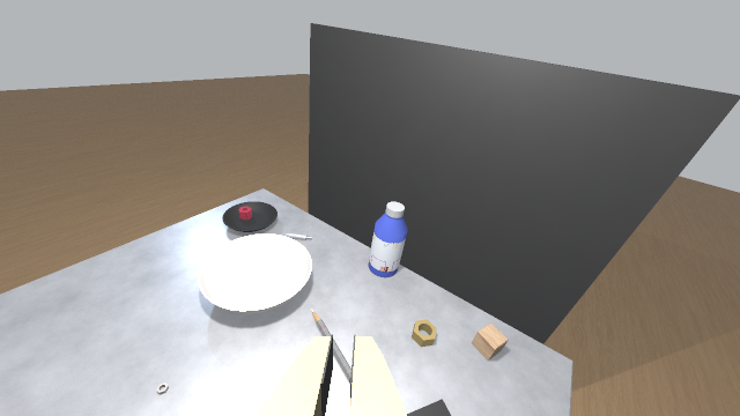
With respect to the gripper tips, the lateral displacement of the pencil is 3.2 cm left.
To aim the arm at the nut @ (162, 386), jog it 22.9 cm left and 18.0 cm down.
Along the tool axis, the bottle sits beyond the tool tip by 34.6 cm.
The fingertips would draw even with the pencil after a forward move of 23.5 cm.
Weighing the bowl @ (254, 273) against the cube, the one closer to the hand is the cube.
